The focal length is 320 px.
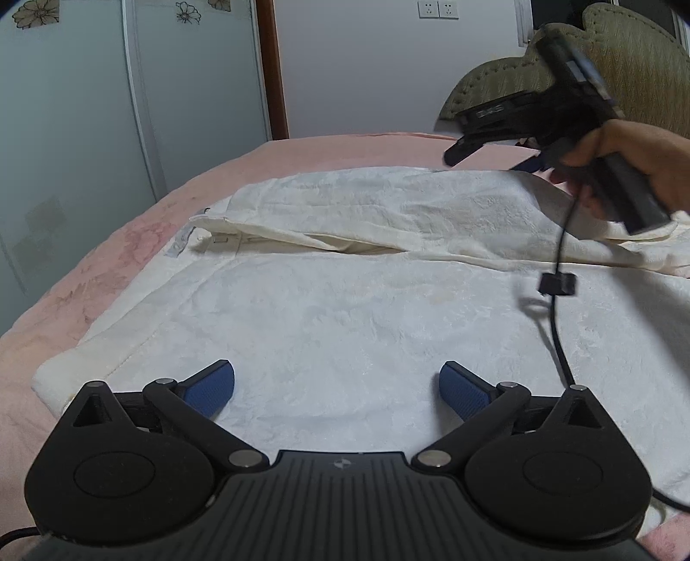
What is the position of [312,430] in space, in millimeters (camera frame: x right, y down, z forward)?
(-11, 56, 124)

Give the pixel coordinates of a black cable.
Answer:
(557,341)

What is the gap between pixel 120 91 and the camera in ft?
1.895

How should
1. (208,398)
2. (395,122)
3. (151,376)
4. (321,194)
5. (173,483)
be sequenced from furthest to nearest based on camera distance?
(395,122) → (321,194) → (151,376) → (208,398) → (173,483)

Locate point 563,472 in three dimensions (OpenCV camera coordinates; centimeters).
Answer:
(4.7, 3.7, 4.8)

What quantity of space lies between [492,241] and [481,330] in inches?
3.34

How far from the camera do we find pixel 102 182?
61.4 cm

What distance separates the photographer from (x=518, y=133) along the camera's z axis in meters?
0.237

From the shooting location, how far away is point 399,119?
1.281m

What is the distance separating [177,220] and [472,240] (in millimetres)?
299

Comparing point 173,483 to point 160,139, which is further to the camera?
point 160,139

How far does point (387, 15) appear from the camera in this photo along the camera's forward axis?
100.4 centimetres

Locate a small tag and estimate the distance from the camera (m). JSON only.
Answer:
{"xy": [181, 246], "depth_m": 0.271}

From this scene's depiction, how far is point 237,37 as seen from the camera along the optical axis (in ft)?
3.200

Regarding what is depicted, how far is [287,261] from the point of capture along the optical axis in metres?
0.234

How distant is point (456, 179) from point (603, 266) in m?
0.143

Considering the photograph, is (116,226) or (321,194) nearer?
(321,194)

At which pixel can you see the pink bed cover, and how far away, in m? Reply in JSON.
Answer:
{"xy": [86, 275], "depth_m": 0.251}

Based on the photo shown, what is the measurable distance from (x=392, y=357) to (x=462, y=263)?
100 millimetres

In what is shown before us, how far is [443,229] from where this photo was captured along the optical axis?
0.741 ft
